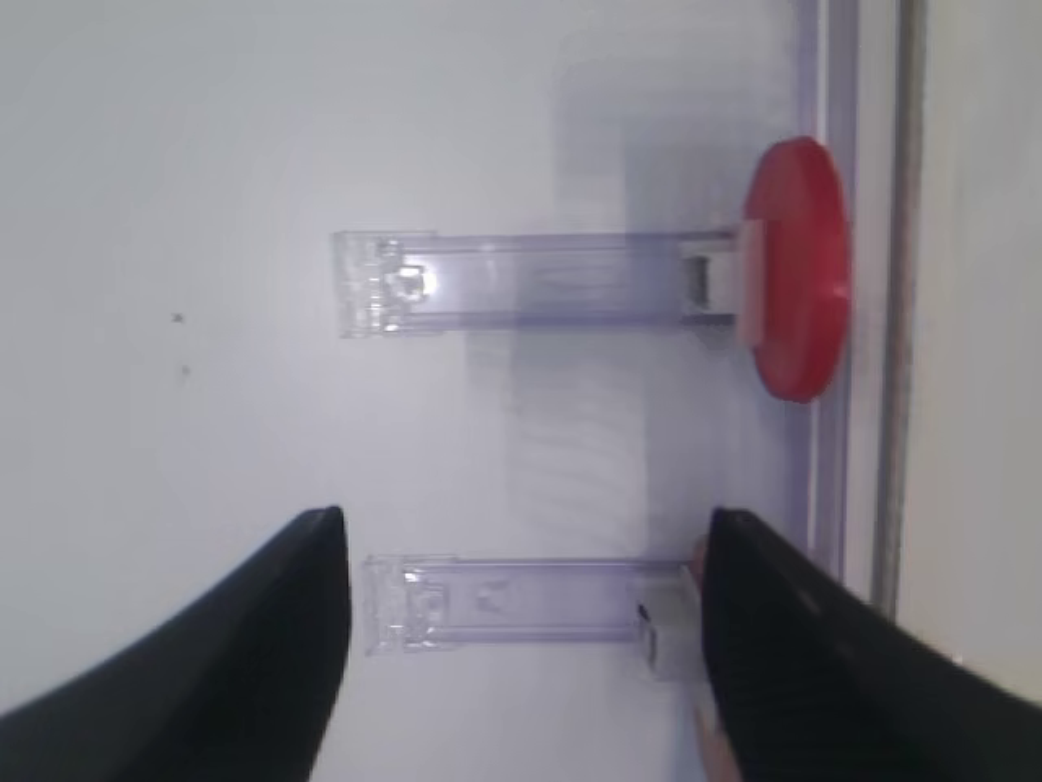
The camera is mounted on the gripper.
The camera depth at the tomato slice is 22.5 centimetres.
Measured end to end, the tomato slice is approximately 7.8 centimetres.
